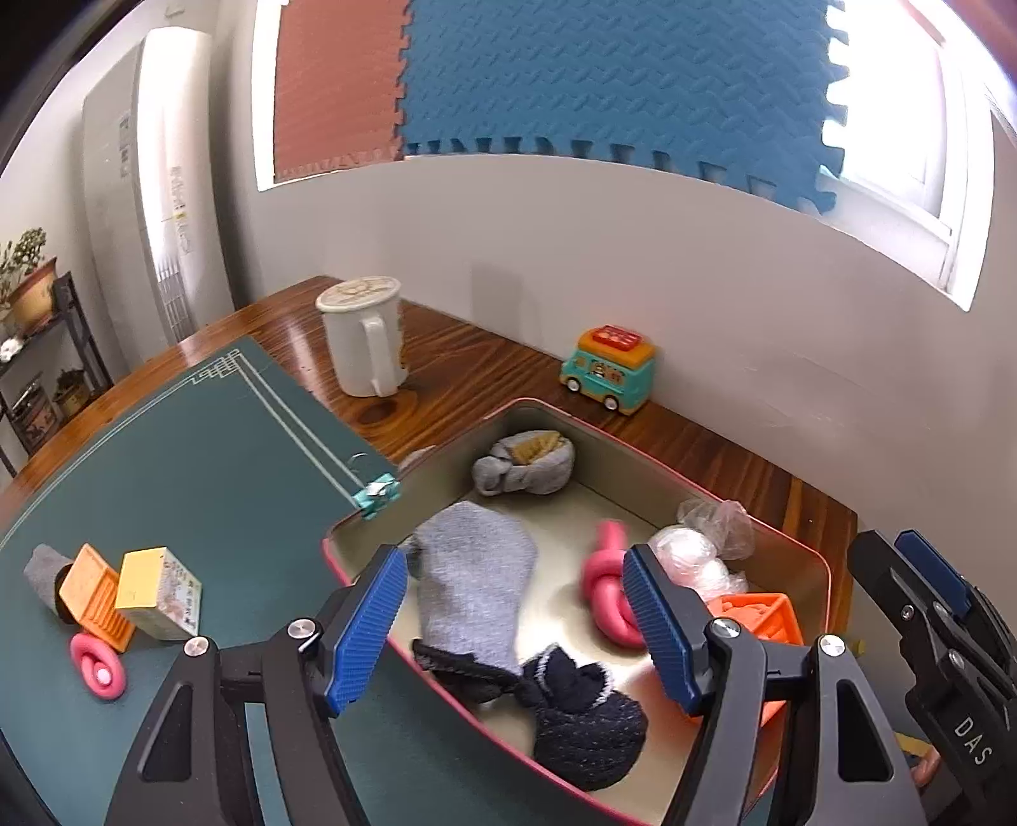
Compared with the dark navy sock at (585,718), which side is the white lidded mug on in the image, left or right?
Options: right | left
left
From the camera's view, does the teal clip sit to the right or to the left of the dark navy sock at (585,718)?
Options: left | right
left
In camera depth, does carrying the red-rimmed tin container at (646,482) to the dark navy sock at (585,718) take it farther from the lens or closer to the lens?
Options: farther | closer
closer
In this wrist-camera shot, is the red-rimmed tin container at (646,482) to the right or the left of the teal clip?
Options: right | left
right
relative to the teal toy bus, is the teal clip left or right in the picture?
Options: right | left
left
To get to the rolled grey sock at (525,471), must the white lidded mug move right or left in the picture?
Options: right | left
right
